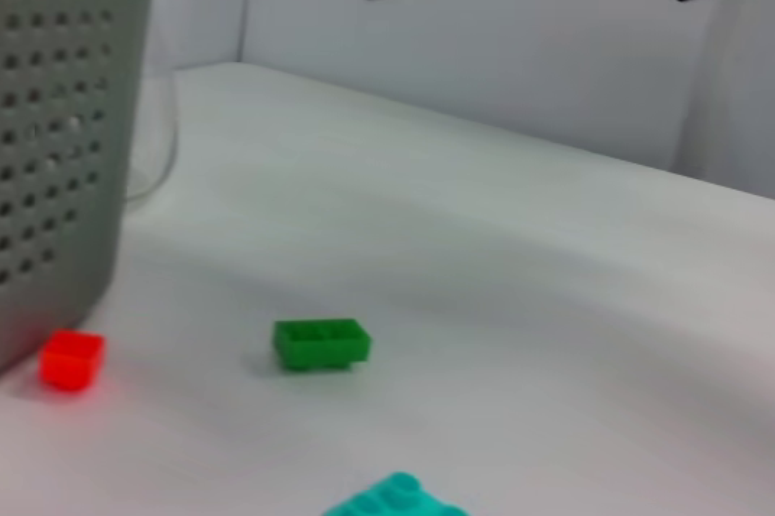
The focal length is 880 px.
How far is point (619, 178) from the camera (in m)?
0.640
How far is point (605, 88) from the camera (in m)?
0.729
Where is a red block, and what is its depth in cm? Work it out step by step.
Position in the image: (71, 362)
Edges: (39, 357), (100, 366)
Span in pixels = sqrt((100 - 39)^2 + (366 - 357)^2) = 62 px
Real span ≈ 1.9 cm
Distance from the camera = focal length * real span / span in pixels = 880 * 1.9 / 62 = 27.0 cm
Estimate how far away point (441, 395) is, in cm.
30.6
